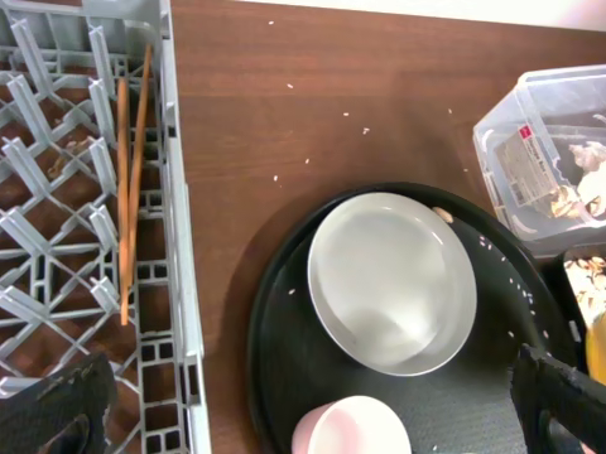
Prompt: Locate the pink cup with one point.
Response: (352, 433)

